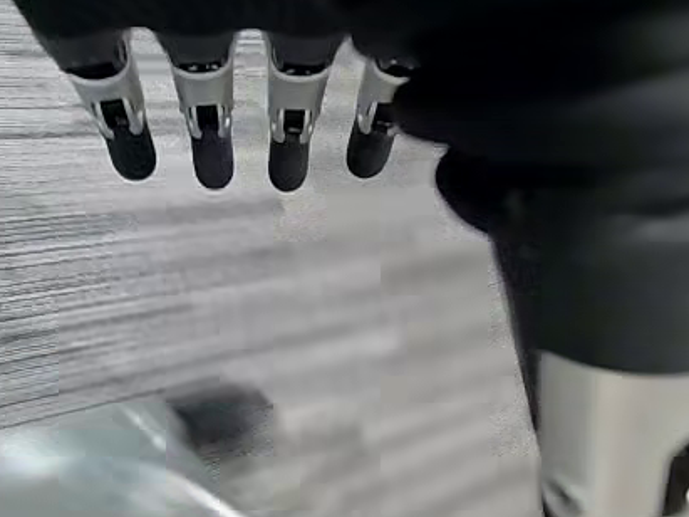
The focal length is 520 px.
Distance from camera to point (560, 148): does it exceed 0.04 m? yes
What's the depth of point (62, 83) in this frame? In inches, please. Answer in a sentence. In this image, the depth of point (62, 83) is roughly 22.7 in.
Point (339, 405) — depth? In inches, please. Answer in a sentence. Seen from the camera, point (339, 405) lies at a depth of 27.8 in.
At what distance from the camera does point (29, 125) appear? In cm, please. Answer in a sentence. The estimated depth of point (29, 125) from the camera is 55.4 cm.
